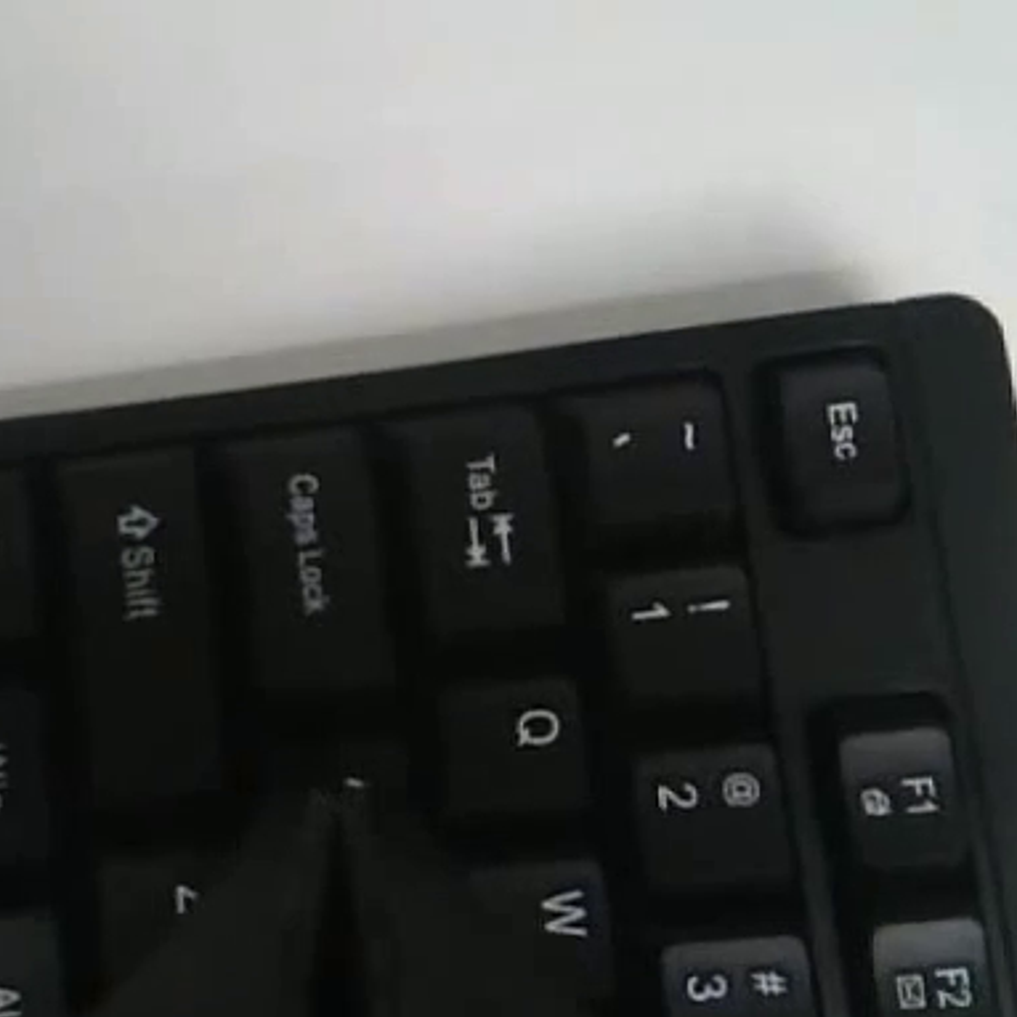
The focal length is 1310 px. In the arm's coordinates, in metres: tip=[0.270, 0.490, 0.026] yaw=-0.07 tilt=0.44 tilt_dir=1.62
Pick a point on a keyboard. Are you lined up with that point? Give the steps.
Keyboard: pixel (678, 609)
Going straight down, the gripper lands at: (342, 893)
Offset right in the picture ≈ 0.035 m
Offset up in the picture ≈ 0.034 m
Picture right, in the arm's axes = (cos(yaw), sin(yaw)) = (cos(-0.07), sin(-0.07)) = (0.998, -0.070)
Picture up, in the arm's axes = (-sin(yaw), cos(yaw)) = (0.070, 0.998)
Move = offset right × picture right + offset up × picture up = 0.035 × (0.998, -0.070) + 0.034 × (0.070, 0.998) = (0.037, 0.031) m
Target = tip + move = (0.270, 0.490) + (0.037, 0.031) = (0.307, 0.521) m
Length of the move = √(0.037² + 0.031²) = 0.048 m
Lined up (within 0.02 m)? 0.048 ≥ 0.02, so no
